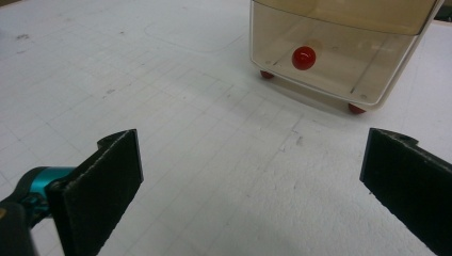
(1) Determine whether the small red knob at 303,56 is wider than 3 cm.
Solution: no
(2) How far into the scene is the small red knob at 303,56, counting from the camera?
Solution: 0.167 m
